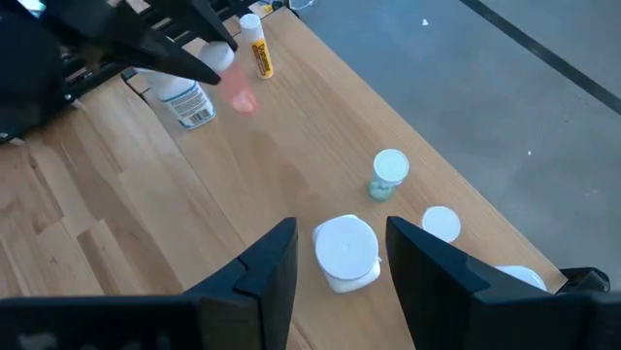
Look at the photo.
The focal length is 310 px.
> Depth of the white bottle at (346, 253) from the viewer? Roughly is fine. Reply in plain English.
About 193 mm from the camera.
